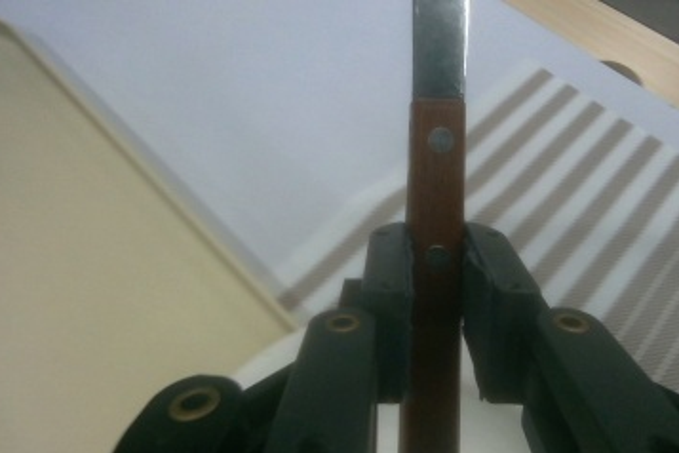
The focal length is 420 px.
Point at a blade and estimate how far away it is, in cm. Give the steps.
Location: (440, 48)
Edge pixels: (413, 49), (465, 49)
Apparent size = 465 - 413 = 52 px
Actual size ≈ 1.1 cm
Depth = focal length · actual size / apparent size = 420 · 1.1 / 52 = 8.9 cm
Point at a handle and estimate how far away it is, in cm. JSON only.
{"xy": [434, 286], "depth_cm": 8.7}
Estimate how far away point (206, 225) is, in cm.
23.9
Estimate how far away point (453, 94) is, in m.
0.08
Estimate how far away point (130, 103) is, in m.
0.29
